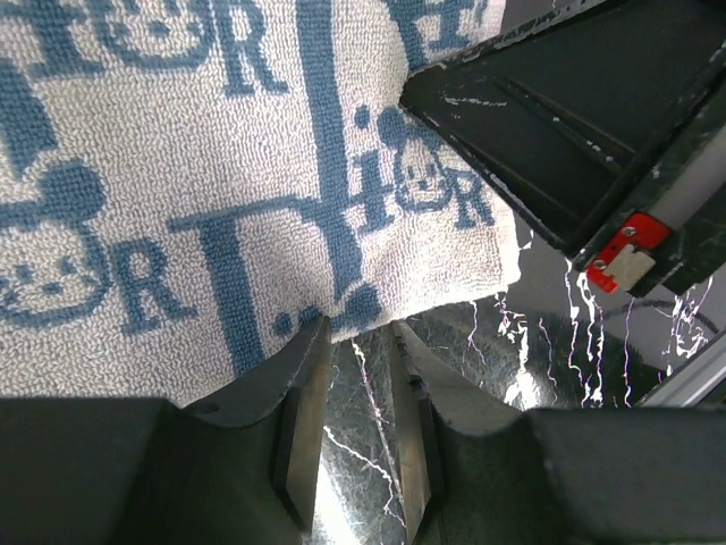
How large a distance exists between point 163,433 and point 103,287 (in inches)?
3.71

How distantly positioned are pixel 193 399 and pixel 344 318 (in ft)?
0.176

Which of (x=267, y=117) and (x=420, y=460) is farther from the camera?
(x=267, y=117)

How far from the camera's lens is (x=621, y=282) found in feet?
0.321

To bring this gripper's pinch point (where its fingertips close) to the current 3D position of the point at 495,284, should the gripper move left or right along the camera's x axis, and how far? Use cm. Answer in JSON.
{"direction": "right", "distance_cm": 5.1}

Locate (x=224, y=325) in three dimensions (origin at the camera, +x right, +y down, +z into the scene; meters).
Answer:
(-0.042, 0.014, 0.131)

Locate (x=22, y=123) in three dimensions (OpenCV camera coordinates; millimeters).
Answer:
(-78, -35, 99)

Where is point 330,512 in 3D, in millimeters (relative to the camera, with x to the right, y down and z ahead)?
(-15, 102, 190)

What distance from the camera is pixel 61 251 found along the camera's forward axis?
0.355 ft

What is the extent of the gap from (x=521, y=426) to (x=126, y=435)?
0.101 feet

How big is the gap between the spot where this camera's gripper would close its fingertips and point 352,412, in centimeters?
5.0

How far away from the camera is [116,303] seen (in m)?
0.117

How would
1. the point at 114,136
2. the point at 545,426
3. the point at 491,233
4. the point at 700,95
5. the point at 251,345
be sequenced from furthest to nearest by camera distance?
the point at 491,233, the point at 251,345, the point at 114,136, the point at 700,95, the point at 545,426

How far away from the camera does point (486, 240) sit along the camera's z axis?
16.1 centimetres

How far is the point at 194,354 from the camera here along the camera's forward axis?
0.129m

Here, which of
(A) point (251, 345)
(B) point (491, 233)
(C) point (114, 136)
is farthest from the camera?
(B) point (491, 233)

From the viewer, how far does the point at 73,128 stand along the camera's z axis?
0.103 m

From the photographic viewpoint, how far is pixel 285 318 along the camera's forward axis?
0.462 feet

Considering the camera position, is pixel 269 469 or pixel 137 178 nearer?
pixel 269 469

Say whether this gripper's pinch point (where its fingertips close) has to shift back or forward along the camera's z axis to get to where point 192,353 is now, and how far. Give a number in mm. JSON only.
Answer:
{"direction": "back", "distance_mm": 20}

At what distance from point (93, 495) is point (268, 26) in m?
0.119

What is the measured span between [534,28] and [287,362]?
0.338 ft

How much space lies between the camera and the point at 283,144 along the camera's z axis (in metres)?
0.127

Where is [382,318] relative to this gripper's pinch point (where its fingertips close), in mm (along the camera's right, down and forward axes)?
(8, -4, 11)

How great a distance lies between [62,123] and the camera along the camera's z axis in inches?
4.02

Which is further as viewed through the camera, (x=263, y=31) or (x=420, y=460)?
(x=263, y=31)

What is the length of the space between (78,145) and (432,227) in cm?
10.7
